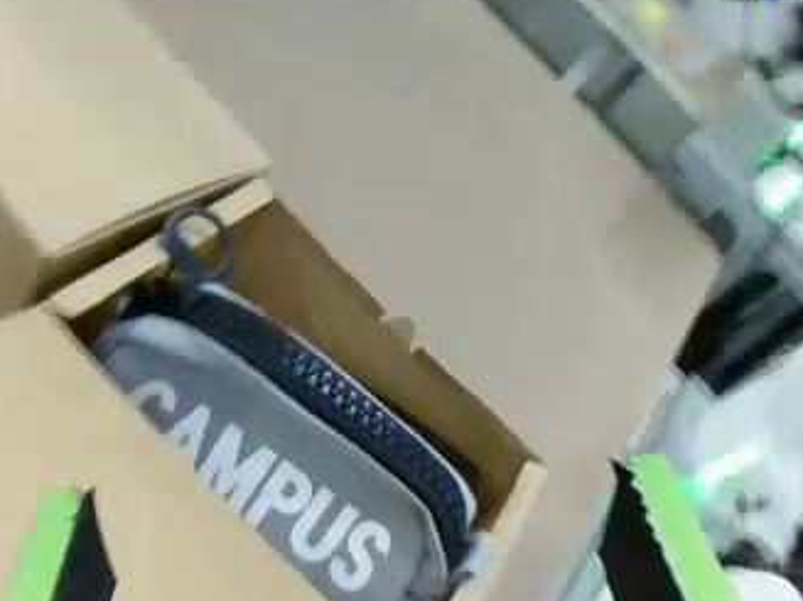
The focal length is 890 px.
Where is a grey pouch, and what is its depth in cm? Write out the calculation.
Position in the image: (276, 428)
Edges: (147, 285), (446, 597)
Apparent span = sqrt((446 - 147)**2 + (597 - 285)**2) = 432 px
True span ~ 20.8 cm
Depth = focal length * true span / apparent span = 890 * 20.8 / 432 = 42.9 cm
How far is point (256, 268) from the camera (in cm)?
54.5
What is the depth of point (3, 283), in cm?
42.3
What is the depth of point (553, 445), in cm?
65.9
